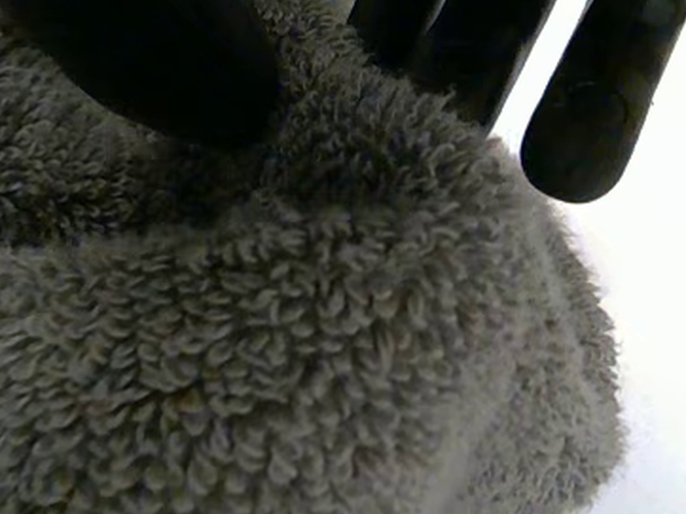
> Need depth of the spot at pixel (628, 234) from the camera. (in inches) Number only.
8.5
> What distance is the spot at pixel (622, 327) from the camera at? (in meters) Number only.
0.188
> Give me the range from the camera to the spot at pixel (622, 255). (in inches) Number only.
8.3
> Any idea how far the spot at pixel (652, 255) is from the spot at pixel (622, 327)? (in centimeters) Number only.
3.6
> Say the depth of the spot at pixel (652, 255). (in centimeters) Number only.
21.4
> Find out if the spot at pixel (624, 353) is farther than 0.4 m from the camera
No.
